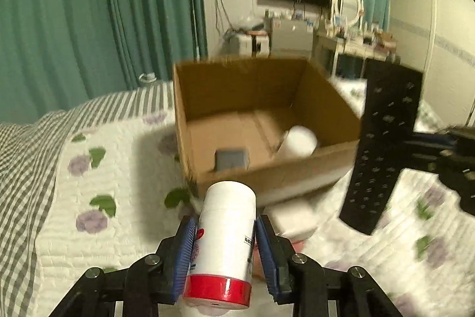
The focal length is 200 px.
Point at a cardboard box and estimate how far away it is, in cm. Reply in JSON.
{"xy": [236, 102], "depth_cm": 34.8}
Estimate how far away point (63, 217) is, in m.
0.216
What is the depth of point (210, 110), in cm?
34.7
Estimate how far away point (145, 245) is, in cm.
21.6
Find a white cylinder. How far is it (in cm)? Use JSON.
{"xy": [219, 273], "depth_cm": 8.7}
